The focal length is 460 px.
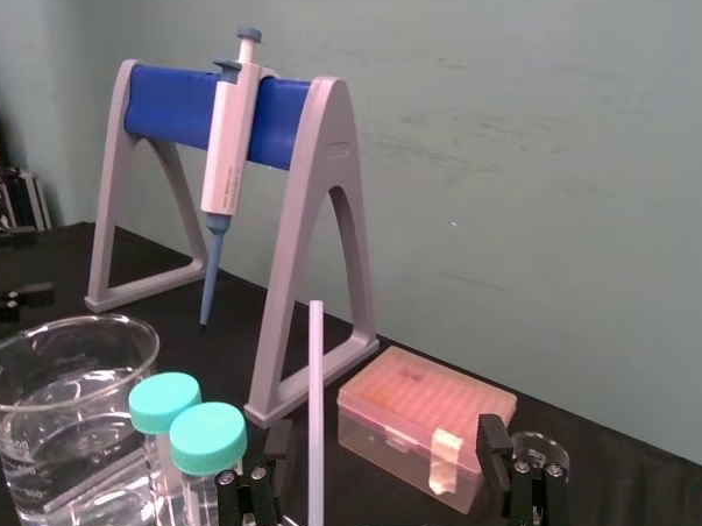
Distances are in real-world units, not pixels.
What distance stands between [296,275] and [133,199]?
1.068 m

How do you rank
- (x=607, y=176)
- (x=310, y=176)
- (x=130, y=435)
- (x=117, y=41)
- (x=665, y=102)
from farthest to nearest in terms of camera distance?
(x=117, y=41)
(x=607, y=176)
(x=665, y=102)
(x=310, y=176)
(x=130, y=435)

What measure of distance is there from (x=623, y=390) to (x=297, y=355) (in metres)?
0.491

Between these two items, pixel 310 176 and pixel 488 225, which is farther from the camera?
pixel 488 225

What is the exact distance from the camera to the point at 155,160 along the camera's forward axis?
114.0 cm

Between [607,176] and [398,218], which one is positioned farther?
[398,218]

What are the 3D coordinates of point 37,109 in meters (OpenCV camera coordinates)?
(-0.948, -0.464, 1.401)

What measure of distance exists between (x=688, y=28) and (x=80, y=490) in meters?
0.692

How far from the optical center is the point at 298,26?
781 mm

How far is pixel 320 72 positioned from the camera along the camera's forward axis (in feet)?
2.570

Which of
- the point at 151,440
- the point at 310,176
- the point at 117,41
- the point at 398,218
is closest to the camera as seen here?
the point at 151,440

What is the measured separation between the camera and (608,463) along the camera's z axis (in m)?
0.360

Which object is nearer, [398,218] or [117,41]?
[398,218]

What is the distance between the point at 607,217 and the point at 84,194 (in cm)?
141.3

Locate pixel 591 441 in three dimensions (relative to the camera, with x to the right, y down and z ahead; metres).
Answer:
(0.206, 0.153, 0.382)

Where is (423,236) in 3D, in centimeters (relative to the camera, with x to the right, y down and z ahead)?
(12.1, -4.4, 76.7)

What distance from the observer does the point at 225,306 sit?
0.565 m

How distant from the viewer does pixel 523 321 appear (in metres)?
0.710

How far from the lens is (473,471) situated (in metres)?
0.295

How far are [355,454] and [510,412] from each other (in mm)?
124

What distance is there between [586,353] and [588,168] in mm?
271

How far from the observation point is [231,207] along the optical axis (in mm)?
380

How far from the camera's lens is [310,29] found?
77.0 cm
